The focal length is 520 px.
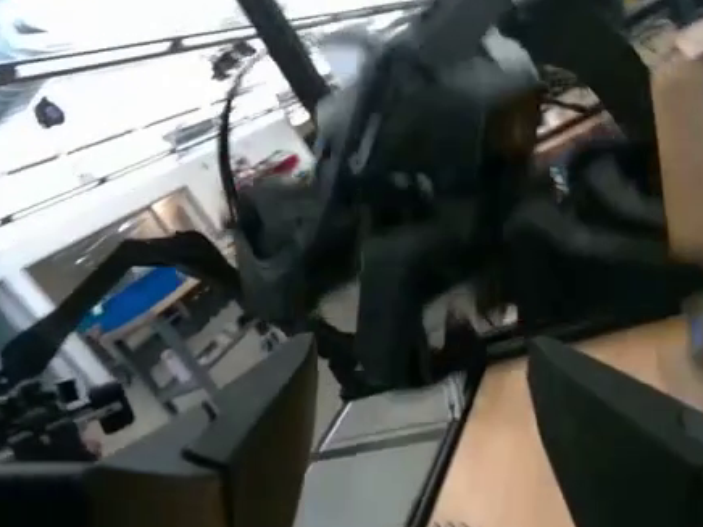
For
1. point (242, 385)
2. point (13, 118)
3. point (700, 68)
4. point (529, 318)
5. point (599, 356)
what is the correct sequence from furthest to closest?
point (13, 118) > point (599, 356) > point (529, 318) > point (700, 68) > point (242, 385)

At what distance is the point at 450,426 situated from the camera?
0.676 meters

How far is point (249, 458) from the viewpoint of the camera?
0.065 meters

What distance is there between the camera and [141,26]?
3.577 meters

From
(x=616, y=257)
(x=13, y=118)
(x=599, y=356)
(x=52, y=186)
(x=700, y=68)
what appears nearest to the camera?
(x=700, y=68)

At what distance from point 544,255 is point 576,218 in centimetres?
2.1

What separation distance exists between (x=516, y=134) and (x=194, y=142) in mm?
5345

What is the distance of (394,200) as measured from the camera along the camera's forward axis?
0.276 meters

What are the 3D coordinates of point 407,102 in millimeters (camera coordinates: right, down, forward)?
(30, -86, 280)

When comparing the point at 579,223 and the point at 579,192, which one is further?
the point at 579,192

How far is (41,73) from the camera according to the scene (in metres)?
3.026

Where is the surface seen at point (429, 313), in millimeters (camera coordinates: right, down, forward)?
(31, 20, 203)

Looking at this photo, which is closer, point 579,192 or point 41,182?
point 579,192

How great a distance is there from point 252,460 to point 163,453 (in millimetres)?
11

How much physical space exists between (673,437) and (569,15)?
450mm

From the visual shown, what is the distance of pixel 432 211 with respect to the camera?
0.259m

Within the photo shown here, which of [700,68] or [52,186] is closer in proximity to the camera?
[700,68]

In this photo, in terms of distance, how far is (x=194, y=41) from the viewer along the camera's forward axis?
3.931 m

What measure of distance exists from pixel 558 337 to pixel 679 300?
0.536m

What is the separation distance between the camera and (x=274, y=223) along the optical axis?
0.270 meters

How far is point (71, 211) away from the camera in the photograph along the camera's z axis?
4.701 meters

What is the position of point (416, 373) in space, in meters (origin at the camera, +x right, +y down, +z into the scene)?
(0.026, 0.043, 0.204)

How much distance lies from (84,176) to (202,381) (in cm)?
229.1
